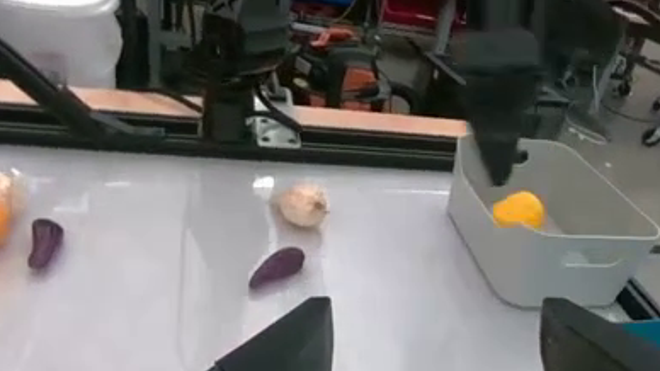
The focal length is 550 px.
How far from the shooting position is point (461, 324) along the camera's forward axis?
43.7 cm

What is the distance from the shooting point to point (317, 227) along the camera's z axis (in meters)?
0.541

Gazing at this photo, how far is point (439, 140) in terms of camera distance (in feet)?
2.381

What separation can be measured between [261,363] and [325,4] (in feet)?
12.787

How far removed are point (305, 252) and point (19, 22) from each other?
78.86 inches

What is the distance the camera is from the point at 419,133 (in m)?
0.747

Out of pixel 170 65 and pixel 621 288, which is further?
pixel 170 65

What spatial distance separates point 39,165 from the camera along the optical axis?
0.578 meters

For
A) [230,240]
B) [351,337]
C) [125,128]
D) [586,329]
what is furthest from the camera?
[125,128]

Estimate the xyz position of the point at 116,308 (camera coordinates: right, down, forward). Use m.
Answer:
(-0.154, 0.090, 0.410)

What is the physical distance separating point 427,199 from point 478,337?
22.2cm

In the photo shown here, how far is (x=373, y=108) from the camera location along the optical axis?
218.2 centimetres

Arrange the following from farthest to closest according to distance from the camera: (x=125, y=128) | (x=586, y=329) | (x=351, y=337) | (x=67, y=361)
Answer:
(x=125, y=128) > (x=351, y=337) > (x=67, y=361) > (x=586, y=329)

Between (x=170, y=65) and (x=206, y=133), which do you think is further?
(x=170, y=65)

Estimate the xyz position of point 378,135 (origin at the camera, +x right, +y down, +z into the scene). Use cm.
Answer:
(6.5, -6.4, 71.8)

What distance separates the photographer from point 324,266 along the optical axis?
1.595 ft

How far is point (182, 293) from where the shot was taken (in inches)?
17.05

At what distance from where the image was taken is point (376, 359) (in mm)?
393

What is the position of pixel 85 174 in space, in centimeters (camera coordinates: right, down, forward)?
(-24.0, -1.0, 57.3)

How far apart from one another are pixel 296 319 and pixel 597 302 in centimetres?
45.6

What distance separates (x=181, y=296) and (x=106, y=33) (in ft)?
6.926

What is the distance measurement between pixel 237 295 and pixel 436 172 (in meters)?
0.339

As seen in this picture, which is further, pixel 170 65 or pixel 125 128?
pixel 170 65
